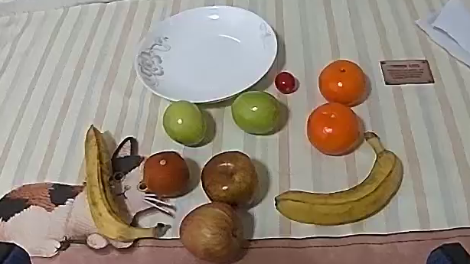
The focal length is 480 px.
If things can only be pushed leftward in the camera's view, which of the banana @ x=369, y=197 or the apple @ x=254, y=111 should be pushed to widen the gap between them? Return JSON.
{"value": "the apple"}
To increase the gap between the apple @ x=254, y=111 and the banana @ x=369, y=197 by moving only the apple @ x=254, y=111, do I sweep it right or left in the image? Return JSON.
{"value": "left"}
